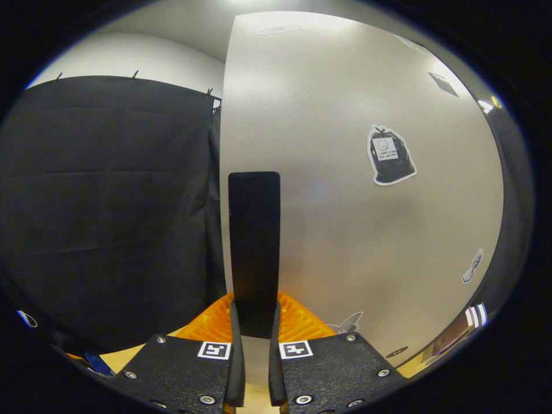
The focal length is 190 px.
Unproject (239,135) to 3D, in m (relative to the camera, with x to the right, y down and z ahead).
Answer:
(-0.030, -0.070, 0.145)

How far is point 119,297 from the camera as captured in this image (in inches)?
12.57

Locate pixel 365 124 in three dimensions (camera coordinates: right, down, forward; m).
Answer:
(0.070, -0.071, 0.115)

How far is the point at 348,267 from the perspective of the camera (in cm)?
13.0

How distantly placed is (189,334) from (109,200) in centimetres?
50.6

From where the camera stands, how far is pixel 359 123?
116 millimetres

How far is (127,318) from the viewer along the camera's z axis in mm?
315

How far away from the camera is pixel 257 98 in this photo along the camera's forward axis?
0.136 m

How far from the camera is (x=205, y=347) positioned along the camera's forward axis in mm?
58

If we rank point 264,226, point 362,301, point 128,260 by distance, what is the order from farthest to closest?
point 128,260 → point 362,301 → point 264,226

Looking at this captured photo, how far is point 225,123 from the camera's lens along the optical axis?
14.8 centimetres

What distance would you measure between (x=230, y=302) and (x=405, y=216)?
5.80 inches

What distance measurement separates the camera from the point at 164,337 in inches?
2.22

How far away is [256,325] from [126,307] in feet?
1.759

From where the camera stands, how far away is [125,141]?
0.373 metres

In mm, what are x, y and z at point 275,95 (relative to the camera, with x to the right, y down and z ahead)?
(2, -110, 131)

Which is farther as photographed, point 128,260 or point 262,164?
point 128,260

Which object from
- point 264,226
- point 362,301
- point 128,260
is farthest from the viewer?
point 128,260

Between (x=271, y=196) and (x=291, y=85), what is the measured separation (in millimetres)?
116

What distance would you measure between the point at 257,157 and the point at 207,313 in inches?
5.38

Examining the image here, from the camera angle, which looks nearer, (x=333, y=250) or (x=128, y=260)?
(x=333, y=250)

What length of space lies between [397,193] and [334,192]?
5.2cm
